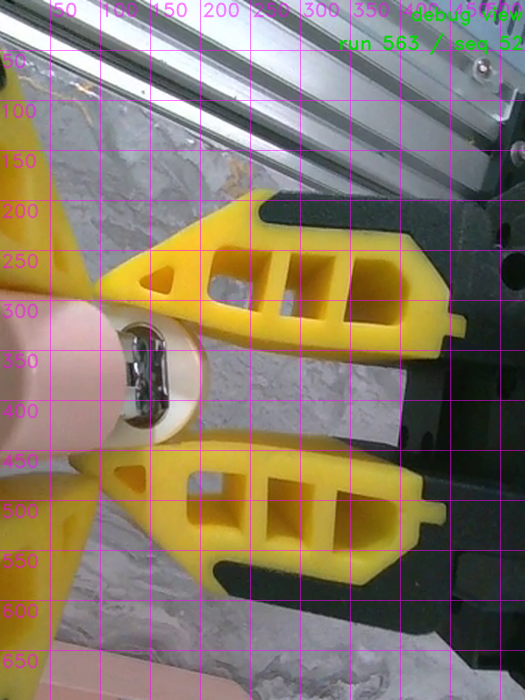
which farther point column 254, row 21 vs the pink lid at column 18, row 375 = Point column 254, row 21.
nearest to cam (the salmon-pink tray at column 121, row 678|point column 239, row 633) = The salmon-pink tray at column 121, row 678.
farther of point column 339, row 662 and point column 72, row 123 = Point column 339, row 662.
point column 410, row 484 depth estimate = 9.0 centimeters.
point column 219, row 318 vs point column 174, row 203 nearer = Point column 219, row 318.
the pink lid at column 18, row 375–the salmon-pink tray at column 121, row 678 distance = 23.4 centimeters.
